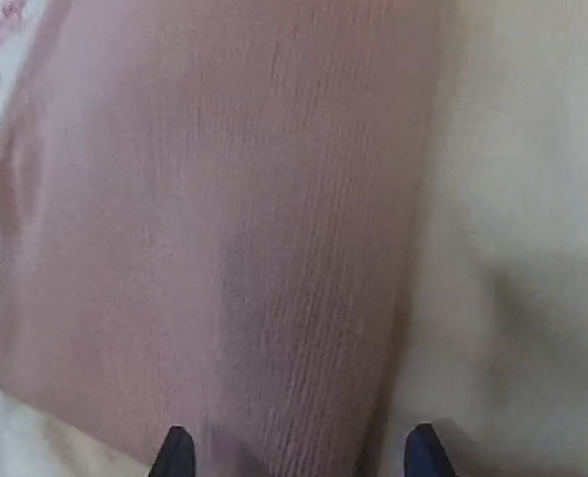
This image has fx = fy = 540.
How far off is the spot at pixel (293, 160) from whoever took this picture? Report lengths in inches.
~5.5 inches
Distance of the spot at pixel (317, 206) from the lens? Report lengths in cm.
~13.6 centimetres
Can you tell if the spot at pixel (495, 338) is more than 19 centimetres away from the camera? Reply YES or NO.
NO
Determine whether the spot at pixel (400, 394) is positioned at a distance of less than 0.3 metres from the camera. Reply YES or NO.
YES
